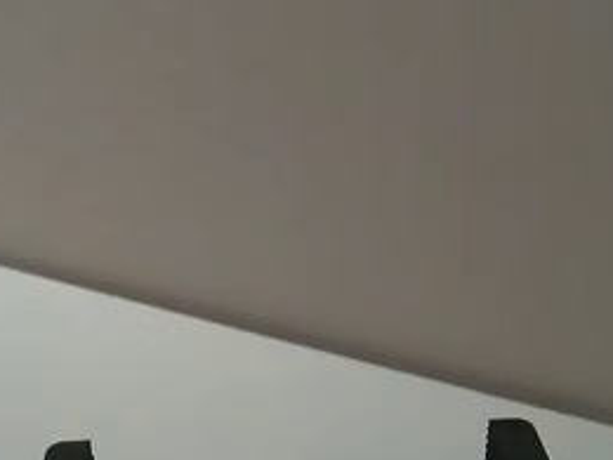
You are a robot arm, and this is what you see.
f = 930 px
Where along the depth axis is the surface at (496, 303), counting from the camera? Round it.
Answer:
18 in
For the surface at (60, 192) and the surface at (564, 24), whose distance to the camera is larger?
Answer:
the surface at (60, 192)
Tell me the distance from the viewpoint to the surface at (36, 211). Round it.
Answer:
20 in
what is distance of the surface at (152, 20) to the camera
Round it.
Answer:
18 in
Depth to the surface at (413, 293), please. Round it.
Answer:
18 in
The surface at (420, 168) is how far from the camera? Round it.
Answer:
17 in
